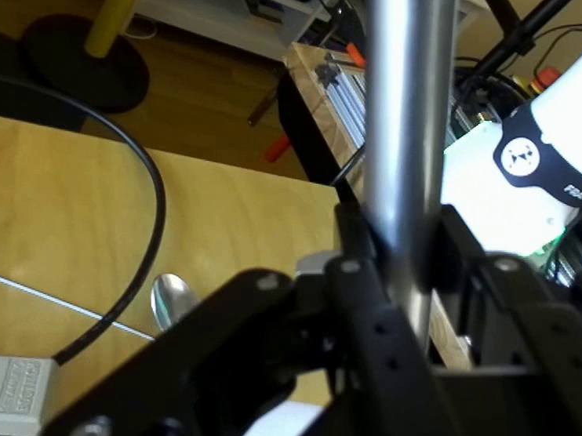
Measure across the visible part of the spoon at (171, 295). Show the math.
True size ≈ 2.9 cm
Edge pixels: (153, 312), (185, 282)
Size in the image = √((185 − 153)² + (312 − 282)²) = 44 px
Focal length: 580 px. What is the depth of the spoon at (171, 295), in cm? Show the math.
Depth = focal length × true size / size in the image = 580 × 2.9 / 44 = 38.2 cm
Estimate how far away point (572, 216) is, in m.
0.577
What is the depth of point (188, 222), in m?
0.469
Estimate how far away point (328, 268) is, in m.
0.128
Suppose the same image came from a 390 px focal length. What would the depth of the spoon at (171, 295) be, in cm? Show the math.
Depth = focal length × true size / size in the image = 390 × 2.9 / 44 = 25.7 cm
